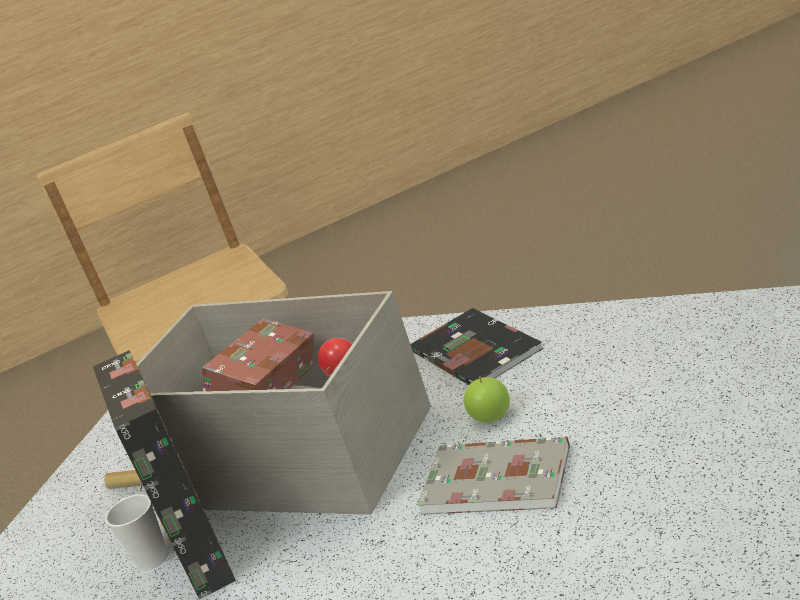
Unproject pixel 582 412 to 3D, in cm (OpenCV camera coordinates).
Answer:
(27.4, 16.9, 170.7)

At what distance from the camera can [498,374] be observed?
186.2 centimetres

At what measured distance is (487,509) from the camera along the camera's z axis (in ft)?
5.151

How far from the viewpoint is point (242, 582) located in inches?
62.56

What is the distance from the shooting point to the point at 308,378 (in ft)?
6.220

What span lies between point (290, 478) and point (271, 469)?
31mm

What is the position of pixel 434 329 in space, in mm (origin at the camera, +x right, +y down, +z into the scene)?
(62, 53, 2057)

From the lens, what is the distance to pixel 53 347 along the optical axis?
4028 mm

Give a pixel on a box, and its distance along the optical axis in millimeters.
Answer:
[162,474], 1496 millimeters

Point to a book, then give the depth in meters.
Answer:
[476,347], 1.934 meters

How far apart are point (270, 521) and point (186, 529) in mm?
185

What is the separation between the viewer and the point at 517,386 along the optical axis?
5.967 feet

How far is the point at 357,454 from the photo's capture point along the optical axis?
1.612 metres

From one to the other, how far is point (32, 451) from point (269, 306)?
1869 millimetres

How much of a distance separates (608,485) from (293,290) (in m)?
2.439

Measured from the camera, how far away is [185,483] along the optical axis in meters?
1.513

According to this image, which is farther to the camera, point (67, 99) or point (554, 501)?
point (67, 99)

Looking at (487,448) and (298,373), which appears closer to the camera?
(487,448)

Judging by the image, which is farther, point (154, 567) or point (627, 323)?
point (627, 323)
